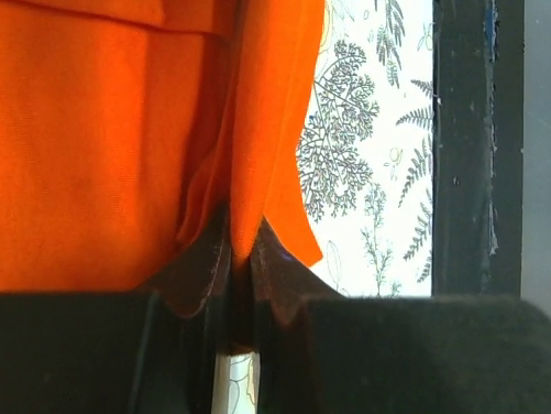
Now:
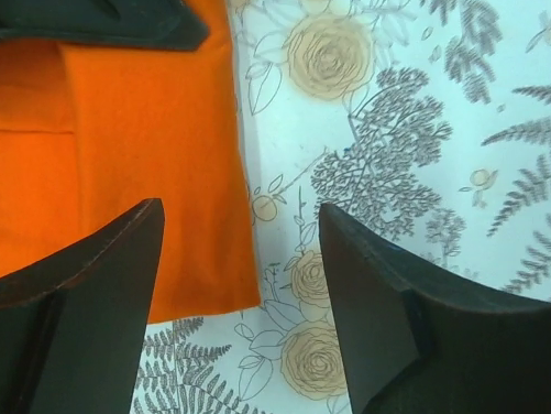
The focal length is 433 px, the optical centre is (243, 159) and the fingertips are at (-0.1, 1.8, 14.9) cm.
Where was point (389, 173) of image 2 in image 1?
[341, 145]
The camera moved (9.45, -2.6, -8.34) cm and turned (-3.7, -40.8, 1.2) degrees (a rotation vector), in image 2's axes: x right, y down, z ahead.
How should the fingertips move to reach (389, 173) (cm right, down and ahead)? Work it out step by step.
In image 1: (341, 145)
Lens distortion: small
Corrected for the turn = (341, 145) rotated by (3.7, 40.8, -1.2) degrees = (831, 89)
Parallax in x = 831 − 389 = 442 px
Pixels from centre = 831 − 243 = 588 px
Depth = (focal length × move right − pixels from centre × move ahead) ÷ parallax = (433 × 9.45 − 588 × (-8.34)) ÷ 442 = (4091.85 − (-4903.92)) ÷ 442 = 8995.77 ÷ 442 = 20.4 cm
Right of the camera = (x − centre x) × depth ÷ focal length = (389 − 243) × 20.4 ÷ 433 = 6.9 cm
Down from the camera = (y − centre y) × depth ÷ focal length = (173 − 159) × 20.4 ÷ 433 = 0.7 cm
From the fingertips = (right, down, depth) − fingertips = (6.9, 0.7, 20.4) − (-0.1, 1.8, 14.9) = (7.0, -1.1, 5.5) cm
Between the fingers? no
